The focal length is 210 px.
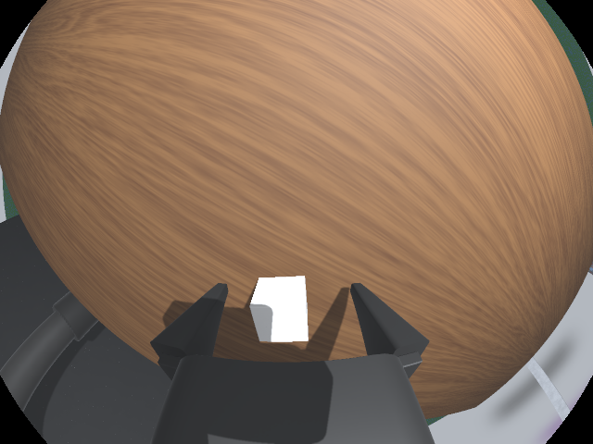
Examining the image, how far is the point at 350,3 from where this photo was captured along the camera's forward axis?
0.252 feet

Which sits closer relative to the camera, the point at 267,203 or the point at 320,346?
the point at 267,203

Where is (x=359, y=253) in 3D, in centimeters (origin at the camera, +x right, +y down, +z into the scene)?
(4.1, 2.1, 13.0)

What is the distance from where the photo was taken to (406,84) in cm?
9.5

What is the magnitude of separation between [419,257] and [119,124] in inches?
9.60

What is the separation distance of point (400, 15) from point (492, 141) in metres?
0.114

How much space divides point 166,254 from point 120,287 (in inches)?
3.60

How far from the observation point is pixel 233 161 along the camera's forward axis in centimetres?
11.4

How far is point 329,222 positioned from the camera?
12.4 cm

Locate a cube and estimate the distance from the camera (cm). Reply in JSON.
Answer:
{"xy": [281, 309], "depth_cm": 10.7}

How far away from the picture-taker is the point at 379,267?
13.3cm

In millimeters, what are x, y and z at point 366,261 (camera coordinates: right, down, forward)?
(47, 26, 131)

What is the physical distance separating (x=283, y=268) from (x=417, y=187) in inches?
4.00

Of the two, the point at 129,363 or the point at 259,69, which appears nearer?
the point at 259,69

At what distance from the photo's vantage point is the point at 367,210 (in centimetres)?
12.1

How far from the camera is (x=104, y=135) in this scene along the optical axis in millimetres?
106

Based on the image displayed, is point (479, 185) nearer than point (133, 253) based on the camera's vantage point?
Yes

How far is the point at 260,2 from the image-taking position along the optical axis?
7.8cm
